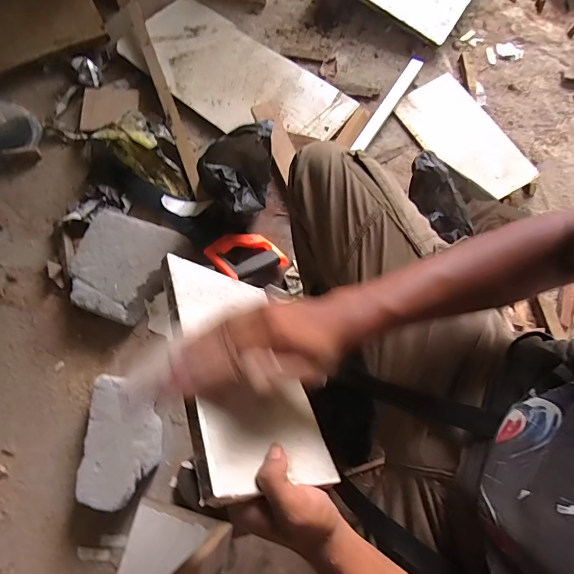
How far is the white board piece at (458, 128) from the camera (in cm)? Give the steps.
Opposite edges: (417, 88), (511, 194)
Physical span ≈ 33.9 cm
Span in the image = sqrt((511 - 417)^2 + (194 - 88)^2) = 142 px
Focal length ≈ 380 px
Distance = focal length * physical span / span in the image = 380 * 33.9 / 142 = 90.7 cm
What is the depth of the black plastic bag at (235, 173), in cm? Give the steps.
Opposite edges: (244, 125), (243, 215)
Physical span ≈ 17.7 cm
Span in the image = sqrt((244 - 243)^2 + (215 - 125)^2) = 90 px
Distance = focal length * physical span / span in the image = 380 * 17.7 / 90 = 74.7 cm
